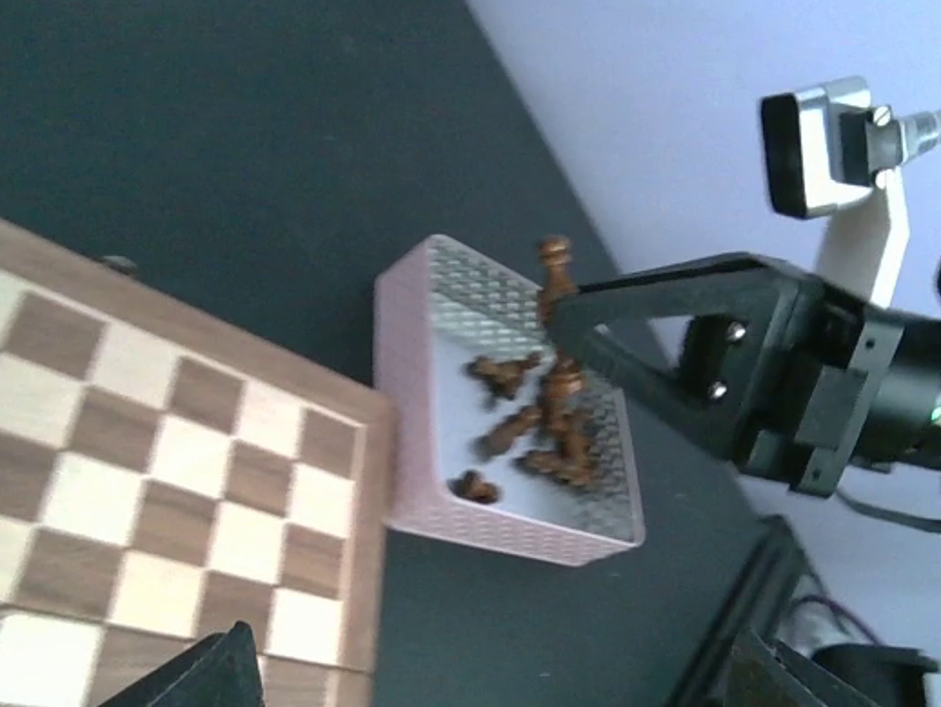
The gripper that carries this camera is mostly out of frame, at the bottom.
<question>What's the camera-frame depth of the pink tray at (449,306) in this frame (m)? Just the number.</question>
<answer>0.483</answer>
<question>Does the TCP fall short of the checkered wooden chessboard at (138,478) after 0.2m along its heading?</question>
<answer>no</answer>
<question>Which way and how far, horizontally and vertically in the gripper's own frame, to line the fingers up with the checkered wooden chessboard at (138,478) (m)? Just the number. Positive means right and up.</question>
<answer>(-0.139, -0.064)</answer>
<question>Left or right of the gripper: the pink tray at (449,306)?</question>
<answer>left</answer>
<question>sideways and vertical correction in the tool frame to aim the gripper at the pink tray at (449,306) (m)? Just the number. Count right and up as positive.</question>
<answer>(-0.035, -0.063)</answer>
